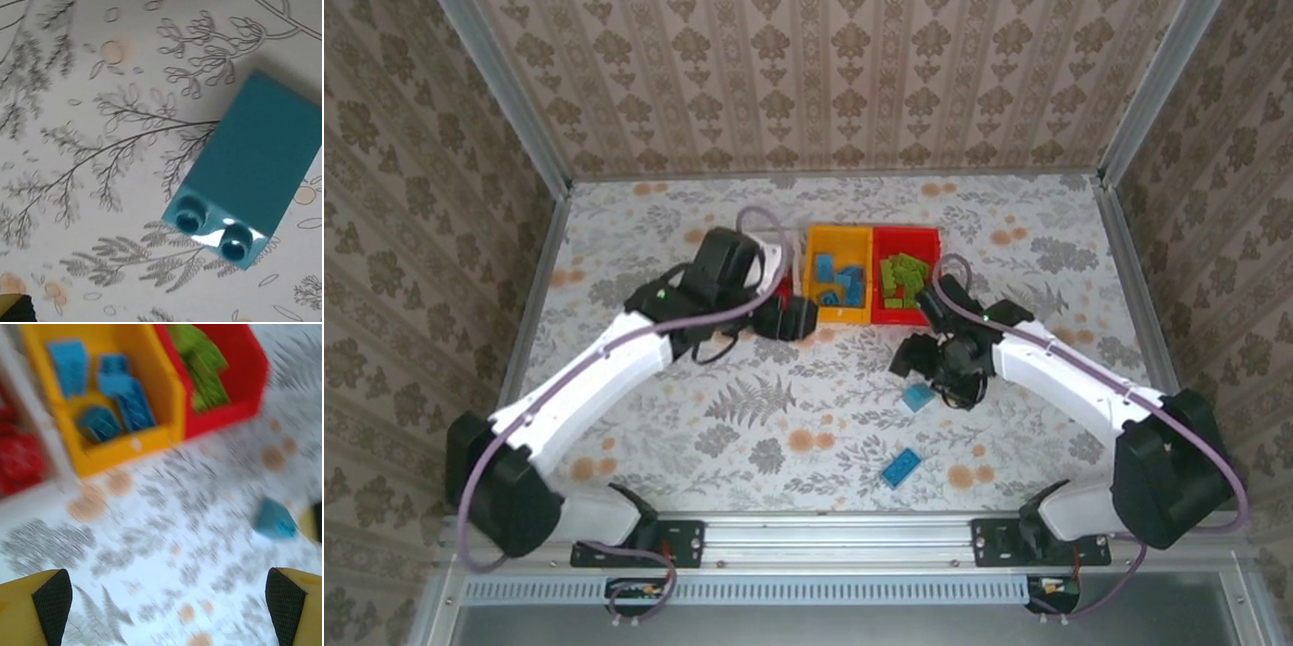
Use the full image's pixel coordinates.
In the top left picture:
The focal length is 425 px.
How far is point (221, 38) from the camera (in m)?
0.146
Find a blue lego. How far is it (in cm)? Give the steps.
Position in the image: (251, 169)
Edge pixels: (205, 245), (297, 94)
Apparent size = sqrt((297 - 205)**2 + (245 - 94)**2) = 177 px
Real size ~ 5.8 cm
Distance from the camera = focal length * real size / apparent size = 425 * 5.8 / 177 = 13.9 cm
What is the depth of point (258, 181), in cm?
13.1
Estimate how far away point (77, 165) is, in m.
0.182
